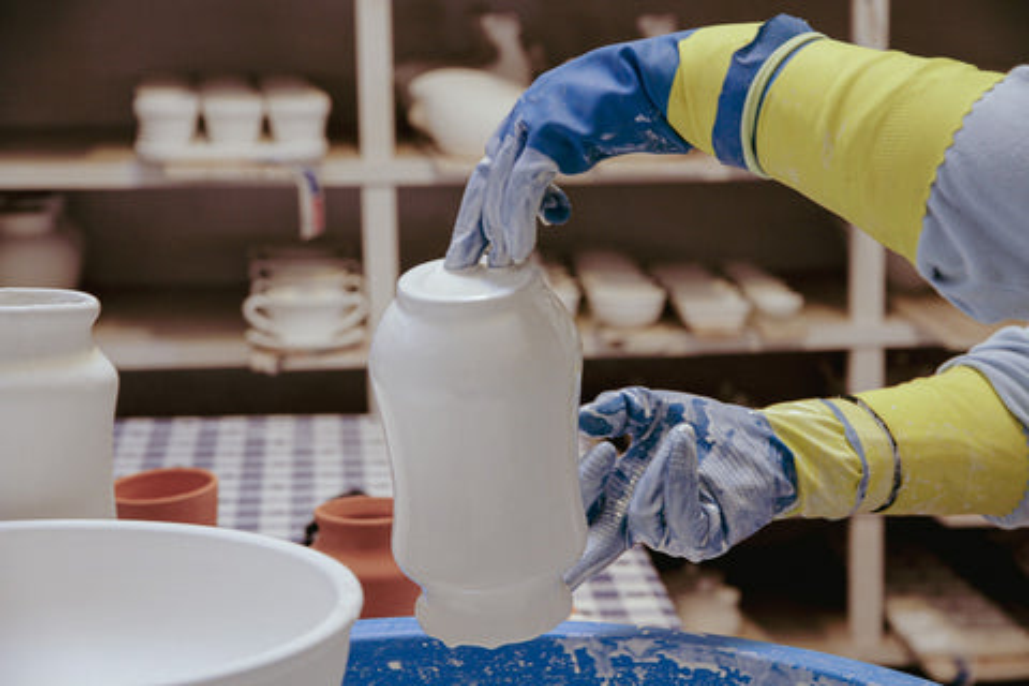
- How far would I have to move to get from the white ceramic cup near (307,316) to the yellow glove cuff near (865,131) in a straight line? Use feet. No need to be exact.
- 5 feet
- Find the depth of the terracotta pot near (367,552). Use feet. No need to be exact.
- 5 feet
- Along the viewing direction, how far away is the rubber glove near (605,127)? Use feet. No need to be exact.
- 5 feet
